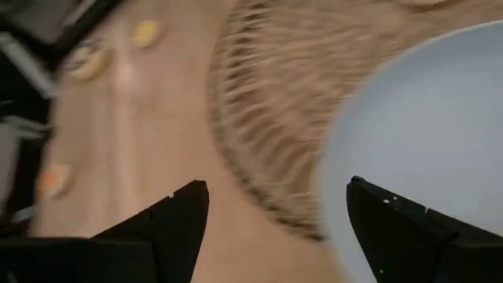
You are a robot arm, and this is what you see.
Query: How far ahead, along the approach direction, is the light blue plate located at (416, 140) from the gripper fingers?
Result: around 5.3 cm
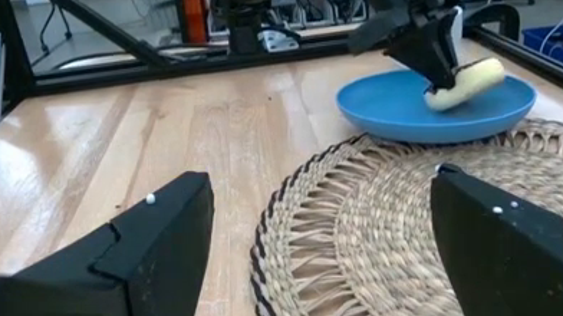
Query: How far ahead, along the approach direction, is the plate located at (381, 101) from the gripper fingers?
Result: around 40.2 cm
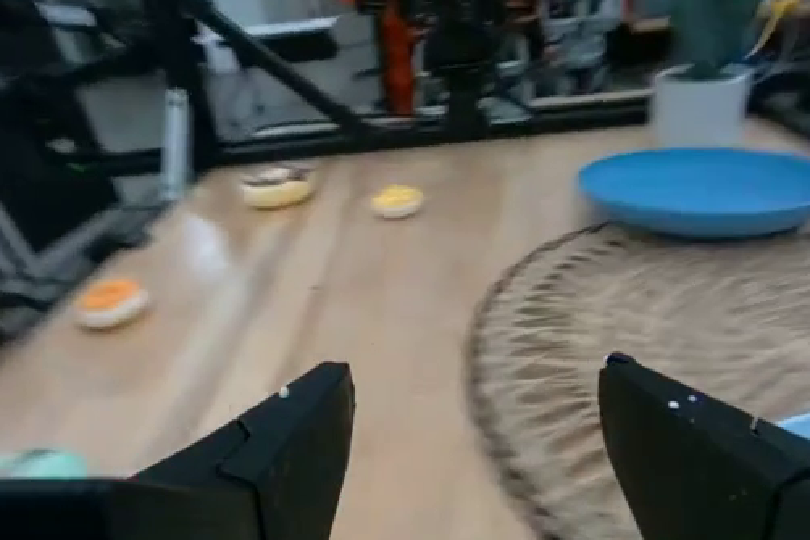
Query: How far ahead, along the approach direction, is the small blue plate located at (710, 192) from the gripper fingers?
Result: around 36.1 cm
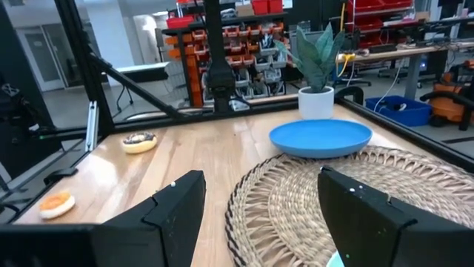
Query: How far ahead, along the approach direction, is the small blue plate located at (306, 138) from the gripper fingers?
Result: around 39.3 cm
